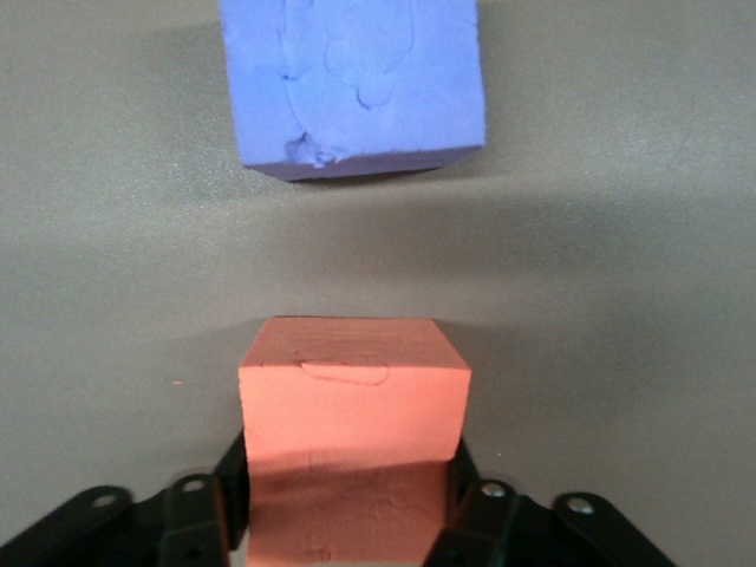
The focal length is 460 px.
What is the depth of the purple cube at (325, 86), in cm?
11.4
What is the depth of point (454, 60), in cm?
11.3
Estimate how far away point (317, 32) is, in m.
0.110
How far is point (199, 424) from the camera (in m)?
0.183
